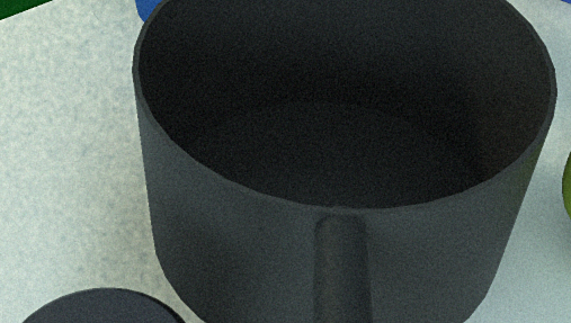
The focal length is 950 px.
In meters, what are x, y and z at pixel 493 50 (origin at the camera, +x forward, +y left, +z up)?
(0.510, -0.110, 0.059)

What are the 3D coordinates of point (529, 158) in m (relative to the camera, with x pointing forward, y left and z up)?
(0.416, -0.105, 0.001)

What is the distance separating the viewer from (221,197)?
401mm

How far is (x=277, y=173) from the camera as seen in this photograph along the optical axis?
1.816ft

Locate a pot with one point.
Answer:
(330, 127)

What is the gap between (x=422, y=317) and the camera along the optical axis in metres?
0.454

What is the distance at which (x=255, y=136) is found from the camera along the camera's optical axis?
0.575 m

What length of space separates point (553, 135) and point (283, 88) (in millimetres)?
168

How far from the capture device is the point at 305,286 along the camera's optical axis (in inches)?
16.64

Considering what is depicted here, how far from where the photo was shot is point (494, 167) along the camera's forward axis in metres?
0.533

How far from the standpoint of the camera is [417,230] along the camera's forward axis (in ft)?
1.306

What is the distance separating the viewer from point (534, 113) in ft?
1.551
